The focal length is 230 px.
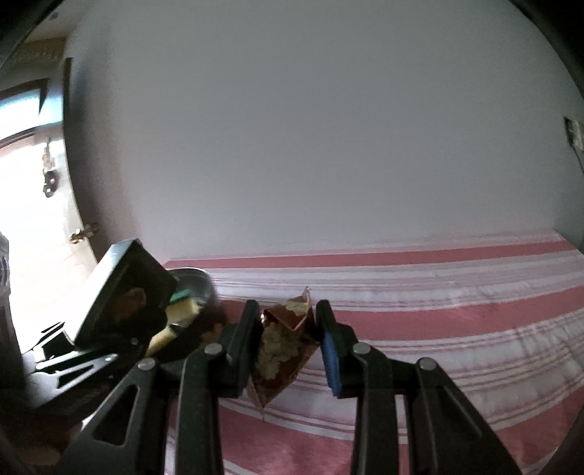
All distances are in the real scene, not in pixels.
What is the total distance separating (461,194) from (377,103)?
236 millimetres

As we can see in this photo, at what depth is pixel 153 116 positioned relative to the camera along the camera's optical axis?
0.47 metres

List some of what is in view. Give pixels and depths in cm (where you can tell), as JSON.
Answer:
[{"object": "box", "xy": [124, 296]}, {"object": "bowl", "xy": [197, 281], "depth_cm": 35.2}, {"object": "bench", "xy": [438, 322], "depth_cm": 21.2}, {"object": "snack packet", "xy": [283, 347], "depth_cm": 9.6}]

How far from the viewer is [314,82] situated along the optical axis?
33.6 cm

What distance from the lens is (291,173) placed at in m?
0.44

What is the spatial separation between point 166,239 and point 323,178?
524 millimetres

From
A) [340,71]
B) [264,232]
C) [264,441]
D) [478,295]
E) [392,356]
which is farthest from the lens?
[264,232]

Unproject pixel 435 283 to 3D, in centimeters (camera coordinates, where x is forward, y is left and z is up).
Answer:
(27.5, -21.7, -4.9)

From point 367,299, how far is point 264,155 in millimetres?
339

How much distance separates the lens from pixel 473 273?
26.0cm

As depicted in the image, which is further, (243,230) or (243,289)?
(243,230)

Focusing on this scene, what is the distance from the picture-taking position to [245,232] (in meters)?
0.54

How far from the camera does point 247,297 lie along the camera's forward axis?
369 millimetres

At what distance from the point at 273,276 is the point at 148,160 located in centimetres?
51.7

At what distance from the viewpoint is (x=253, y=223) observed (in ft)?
1.71

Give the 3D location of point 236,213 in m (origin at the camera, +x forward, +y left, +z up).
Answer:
(0.523, 0.119, 0.086)

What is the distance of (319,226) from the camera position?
469 millimetres

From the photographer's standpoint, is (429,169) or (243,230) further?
(243,230)
